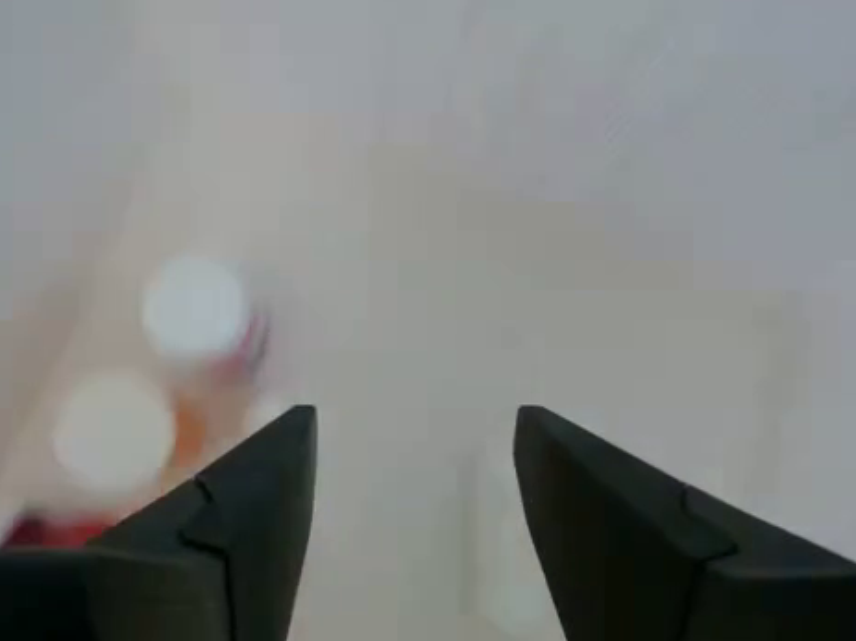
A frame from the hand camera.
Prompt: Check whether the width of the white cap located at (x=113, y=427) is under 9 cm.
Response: yes

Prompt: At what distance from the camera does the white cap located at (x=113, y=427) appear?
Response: Around 0.222 m.

